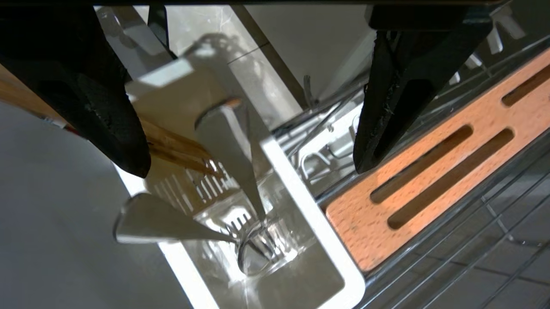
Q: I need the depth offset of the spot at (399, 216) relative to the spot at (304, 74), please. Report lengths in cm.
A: -56.1
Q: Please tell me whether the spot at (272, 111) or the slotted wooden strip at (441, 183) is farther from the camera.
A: spot at (272, 111)
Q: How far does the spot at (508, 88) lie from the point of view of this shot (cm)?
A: 20.9
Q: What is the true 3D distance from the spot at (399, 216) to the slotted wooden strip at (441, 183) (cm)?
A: 3.9
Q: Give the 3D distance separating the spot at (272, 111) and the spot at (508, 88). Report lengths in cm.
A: 64.3
